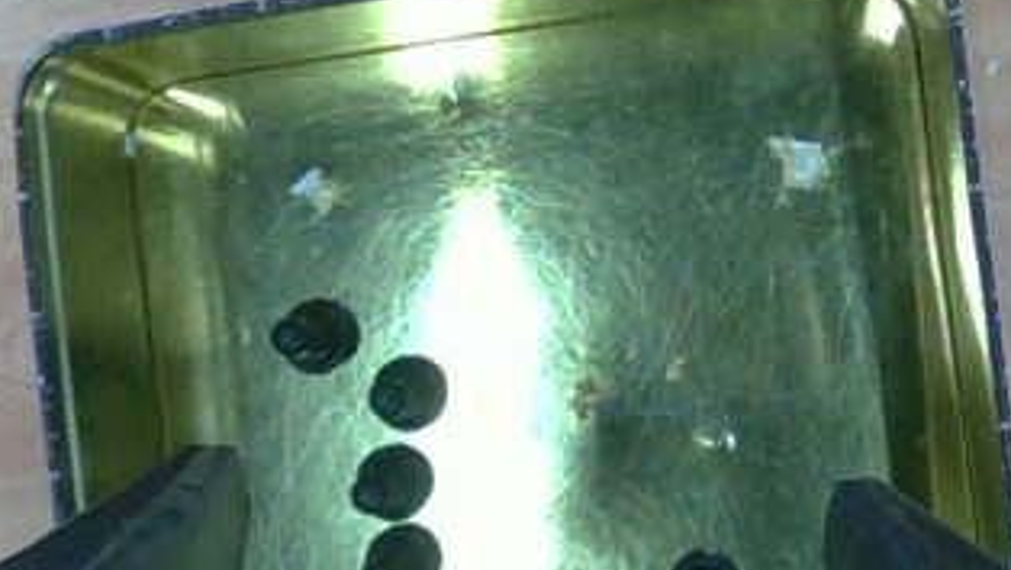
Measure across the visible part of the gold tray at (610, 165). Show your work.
Actual size ≈ 17.3 cm
Opposite edges: (61, 499), (998, 393)
Apparent size = √((998 - 61)² + (499 - 393)²) = 943 px
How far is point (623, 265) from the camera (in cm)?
29.0
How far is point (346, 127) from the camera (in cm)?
29.8
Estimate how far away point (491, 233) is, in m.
0.294
